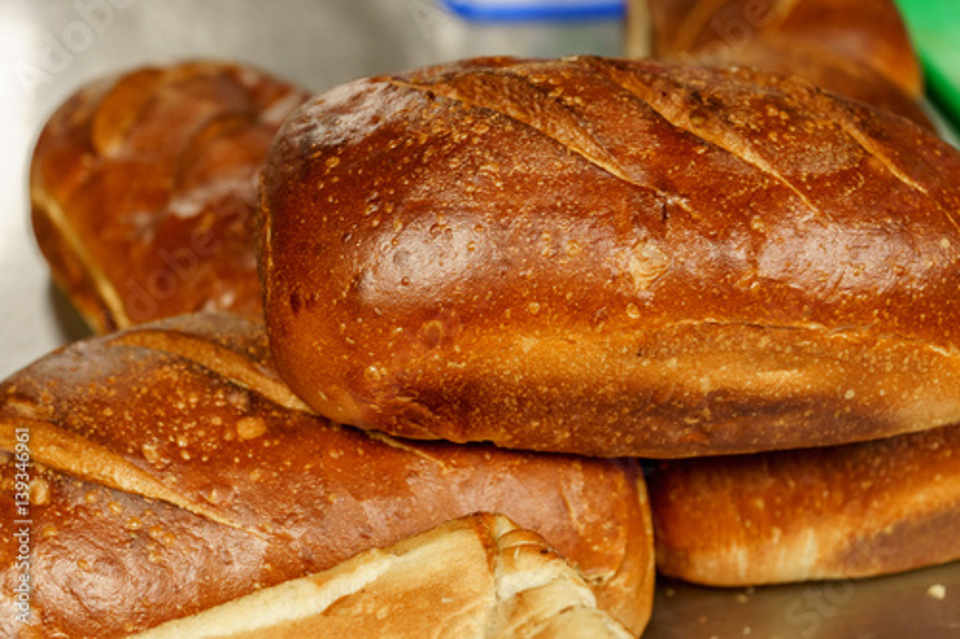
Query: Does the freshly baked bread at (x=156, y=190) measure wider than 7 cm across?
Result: yes
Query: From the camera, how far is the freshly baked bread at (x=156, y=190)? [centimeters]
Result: 73.4 cm
